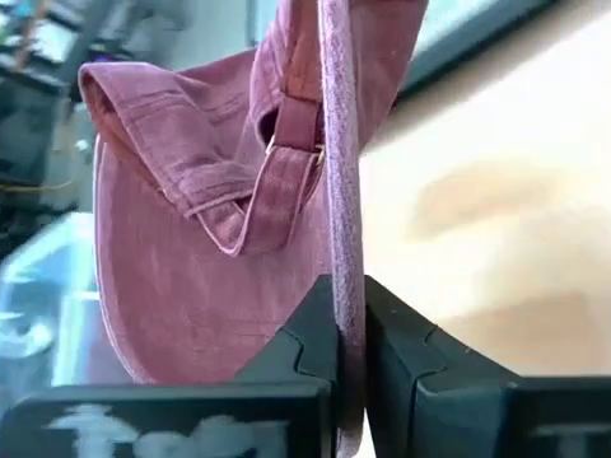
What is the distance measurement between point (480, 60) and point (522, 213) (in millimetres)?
105

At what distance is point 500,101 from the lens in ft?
0.792

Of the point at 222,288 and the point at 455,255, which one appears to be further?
the point at 455,255

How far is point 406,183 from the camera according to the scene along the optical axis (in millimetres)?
278

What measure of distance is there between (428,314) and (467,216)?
0.062 metres

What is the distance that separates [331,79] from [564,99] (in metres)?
0.192

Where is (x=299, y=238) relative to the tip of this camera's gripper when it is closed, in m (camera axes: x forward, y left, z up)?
(0.061, 0.015, 0.014)

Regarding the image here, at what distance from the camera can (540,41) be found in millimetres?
231

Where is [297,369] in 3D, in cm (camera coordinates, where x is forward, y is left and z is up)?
(6.0, 0.1, -2.0)

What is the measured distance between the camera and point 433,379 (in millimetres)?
58

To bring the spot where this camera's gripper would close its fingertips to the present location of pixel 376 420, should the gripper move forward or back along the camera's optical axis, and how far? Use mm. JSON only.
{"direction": "back", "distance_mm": 26}

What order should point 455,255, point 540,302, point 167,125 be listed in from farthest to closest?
point 455,255, point 540,302, point 167,125

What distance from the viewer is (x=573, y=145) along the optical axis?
0.207 meters

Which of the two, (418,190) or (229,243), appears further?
(418,190)

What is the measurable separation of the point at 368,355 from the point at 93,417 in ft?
0.192

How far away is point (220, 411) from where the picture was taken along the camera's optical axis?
0.114ft

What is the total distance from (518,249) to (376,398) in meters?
0.168

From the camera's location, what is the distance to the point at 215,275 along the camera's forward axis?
0.589ft

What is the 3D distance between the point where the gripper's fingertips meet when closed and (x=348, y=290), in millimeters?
31

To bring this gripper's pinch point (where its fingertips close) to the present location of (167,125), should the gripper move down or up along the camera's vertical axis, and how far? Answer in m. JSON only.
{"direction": "up", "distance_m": 0.060}

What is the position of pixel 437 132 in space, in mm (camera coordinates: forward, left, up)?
(269, -86, 63)

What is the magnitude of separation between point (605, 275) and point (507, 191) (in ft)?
0.211

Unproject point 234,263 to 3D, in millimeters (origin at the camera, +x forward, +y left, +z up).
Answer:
(179, 30, -15)

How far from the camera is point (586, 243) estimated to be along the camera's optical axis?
0.194 m

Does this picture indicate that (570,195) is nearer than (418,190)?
Yes

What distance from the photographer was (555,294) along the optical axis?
7.82 inches

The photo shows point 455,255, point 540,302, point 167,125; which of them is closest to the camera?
point 167,125
